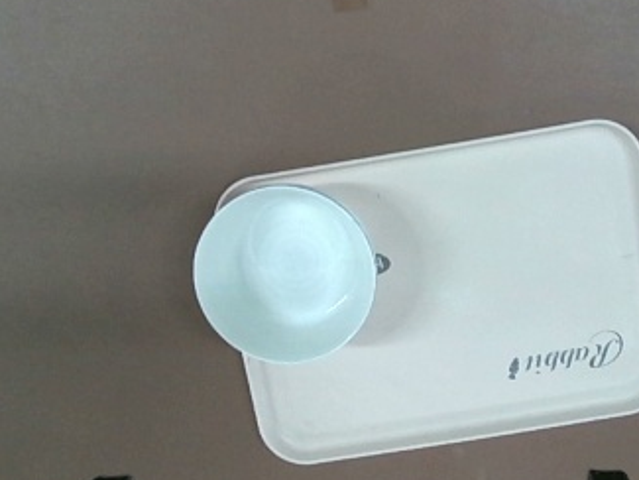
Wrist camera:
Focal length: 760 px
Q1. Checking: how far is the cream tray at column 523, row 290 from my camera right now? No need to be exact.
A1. Around 54 centimetres.

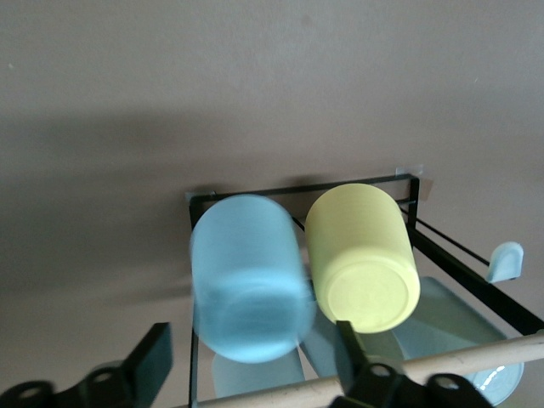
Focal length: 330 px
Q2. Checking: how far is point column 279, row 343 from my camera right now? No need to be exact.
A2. Around 17 centimetres.

